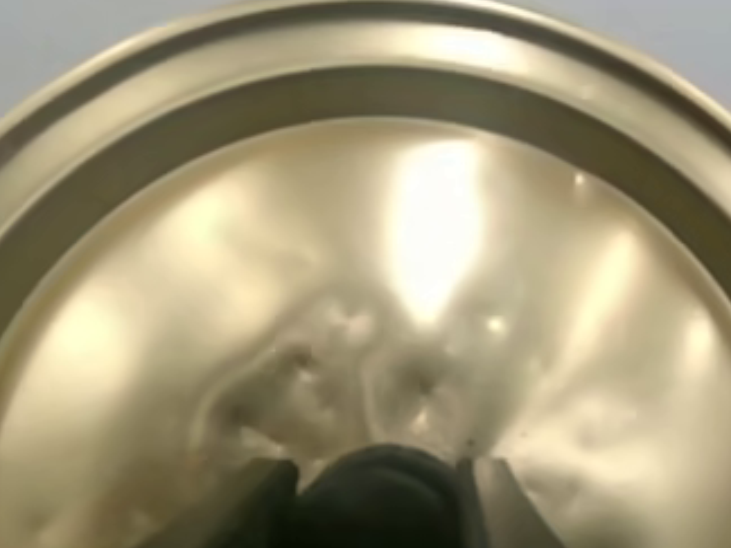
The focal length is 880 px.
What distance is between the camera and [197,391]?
0.513 feet

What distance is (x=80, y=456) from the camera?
0.520 ft

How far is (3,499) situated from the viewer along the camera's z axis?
0.159m

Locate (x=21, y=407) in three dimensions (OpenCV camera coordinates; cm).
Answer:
(-6.0, 2.3, 16.2)

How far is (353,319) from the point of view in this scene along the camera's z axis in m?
0.155

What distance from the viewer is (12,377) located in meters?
0.163

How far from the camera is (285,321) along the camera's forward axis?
0.156 meters

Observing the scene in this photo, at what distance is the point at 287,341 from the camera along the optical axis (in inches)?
6.12

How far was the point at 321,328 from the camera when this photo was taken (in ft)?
0.509

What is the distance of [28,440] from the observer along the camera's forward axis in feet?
0.527
